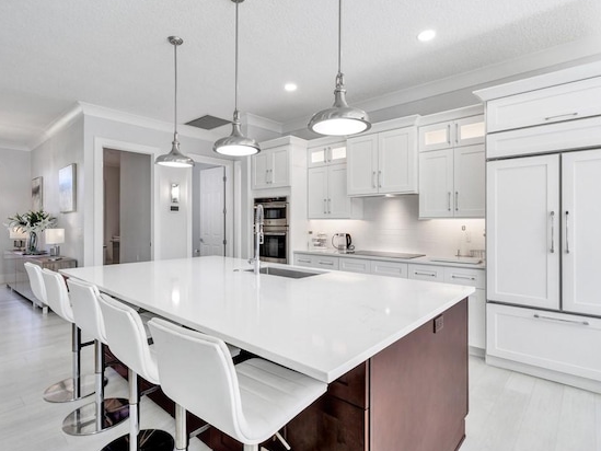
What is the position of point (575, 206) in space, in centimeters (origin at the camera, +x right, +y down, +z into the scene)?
(207, -14, 257)

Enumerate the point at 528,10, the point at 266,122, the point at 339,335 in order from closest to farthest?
the point at 339,335 < the point at 528,10 < the point at 266,122

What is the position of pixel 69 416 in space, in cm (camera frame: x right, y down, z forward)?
(-151, 124, 216)

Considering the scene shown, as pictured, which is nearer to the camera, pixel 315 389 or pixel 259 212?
pixel 315 389

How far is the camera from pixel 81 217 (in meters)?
4.43

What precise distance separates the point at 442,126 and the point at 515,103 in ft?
2.51

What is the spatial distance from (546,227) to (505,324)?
0.88m

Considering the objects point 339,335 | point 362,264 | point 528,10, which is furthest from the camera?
point 362,264

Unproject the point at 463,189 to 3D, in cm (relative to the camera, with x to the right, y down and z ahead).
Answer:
(162, -35, 338)

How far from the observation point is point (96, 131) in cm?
442

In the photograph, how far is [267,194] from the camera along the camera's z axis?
490 centimetres

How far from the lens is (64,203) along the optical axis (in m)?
4.98

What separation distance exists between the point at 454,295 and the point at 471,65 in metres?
2.67

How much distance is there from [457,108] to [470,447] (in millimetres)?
3076

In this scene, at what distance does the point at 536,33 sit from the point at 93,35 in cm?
367

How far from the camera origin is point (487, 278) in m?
2.99

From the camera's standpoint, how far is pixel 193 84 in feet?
12.4

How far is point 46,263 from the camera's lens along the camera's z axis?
14.6 feet

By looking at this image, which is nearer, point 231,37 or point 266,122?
point 231,37

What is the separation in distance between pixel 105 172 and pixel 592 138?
9061 mm

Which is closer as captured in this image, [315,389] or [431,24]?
[315,389]

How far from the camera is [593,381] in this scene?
99.8 inches

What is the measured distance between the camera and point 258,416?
1041 millimetres
